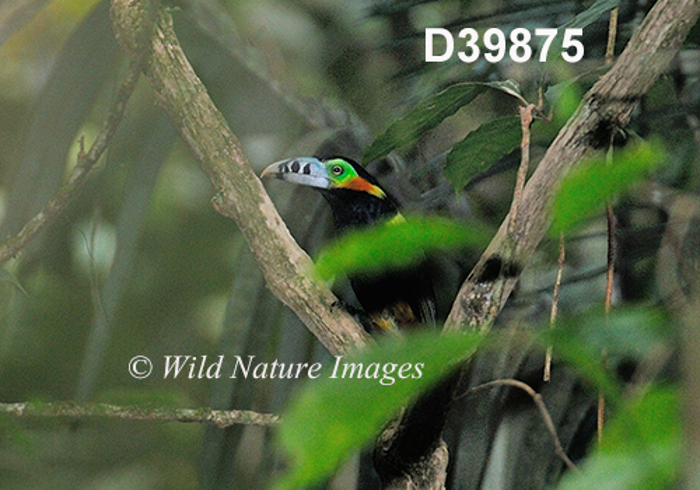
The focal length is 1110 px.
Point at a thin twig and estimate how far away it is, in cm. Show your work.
Location: (555, 304)
Edge pixels: (546, 380), (563, 234)
Apparent span = sqrt((563 - 546)^2 + (380 - 234)^2) = 147 px
Physical span ≈ 11.1 cm
Depth = focal length * physical span / apparent span = 1110 * 11.1 / 147 = 83.8 cm
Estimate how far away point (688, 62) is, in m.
1.01
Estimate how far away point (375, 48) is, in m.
1.06
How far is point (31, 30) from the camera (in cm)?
102.6
